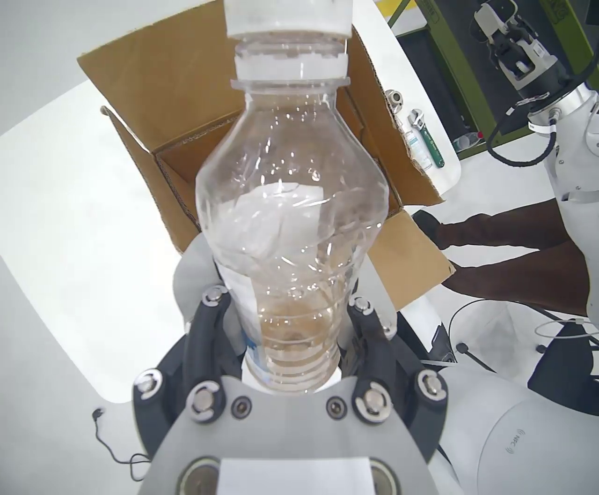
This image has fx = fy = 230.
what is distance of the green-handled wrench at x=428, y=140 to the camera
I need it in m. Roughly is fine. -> 0.53
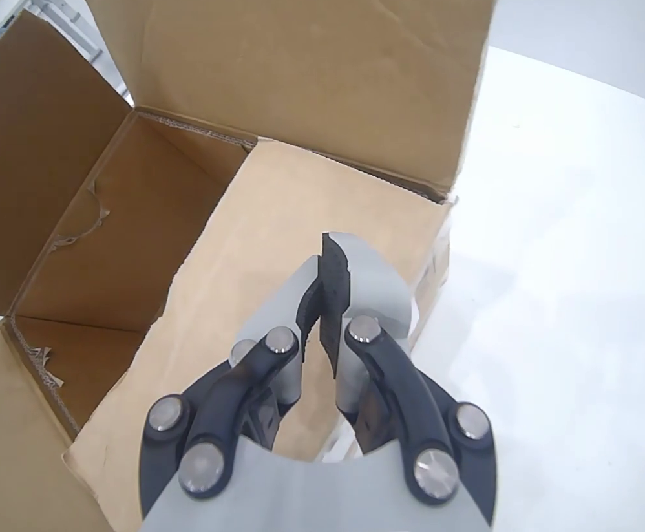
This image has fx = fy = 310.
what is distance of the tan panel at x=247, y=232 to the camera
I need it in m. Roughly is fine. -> 0.18
